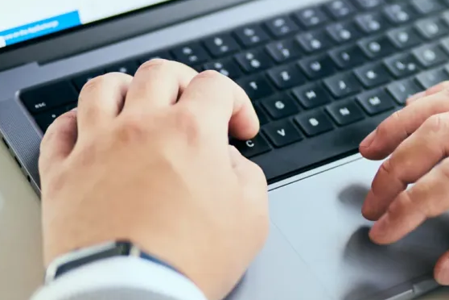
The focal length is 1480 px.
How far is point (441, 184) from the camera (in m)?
0.70
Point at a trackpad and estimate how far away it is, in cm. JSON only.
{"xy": [352, 247], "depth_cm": 71.0}
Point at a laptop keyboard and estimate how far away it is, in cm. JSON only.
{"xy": [343, 63], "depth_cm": 81.1}
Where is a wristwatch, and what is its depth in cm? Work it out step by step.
Location: (99, 255)
Edge pixels: (48, 267), (174, 267)
Apparent size = 174 - 48 = 126 px
Physical size ≈ 5.4 cm
Distance from the camera = focal length * physical size / apparent size = 1480 * 5.4 / 126 = 63.4 cm
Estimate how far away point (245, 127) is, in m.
0.74
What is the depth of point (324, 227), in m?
0.72
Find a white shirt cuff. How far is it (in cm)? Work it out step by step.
Location: (118, 281)
Edge pixels: (35, 293), (195, 284)
Apparent size = sqrt((195 - 35)^2 + (293 - 284)^2) = 160 px
Physical size ≈ 6.8 cm
Distance from the camera = focal length * physical size / apparent size = 1480 * 6.8 / 160 = 62.9 cm
